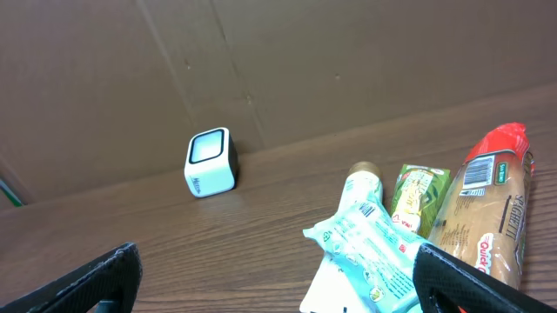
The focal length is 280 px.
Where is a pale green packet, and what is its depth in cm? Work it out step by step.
Location: (372, 248)
Endpoints: (349, 280), (404, 230)
Apparent size = √((404 − 349)² + (280 − 230)²) = 74 px
Actual size ≈ 6.4 cm
Depth = focal length × actual size / apparent size = 280 × 6.4 / 74 = 24.2 cm
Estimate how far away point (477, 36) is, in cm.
49.9
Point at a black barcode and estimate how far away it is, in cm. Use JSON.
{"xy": [479, 175], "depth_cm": 29.2}
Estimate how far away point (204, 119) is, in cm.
65.2
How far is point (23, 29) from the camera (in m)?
0.611
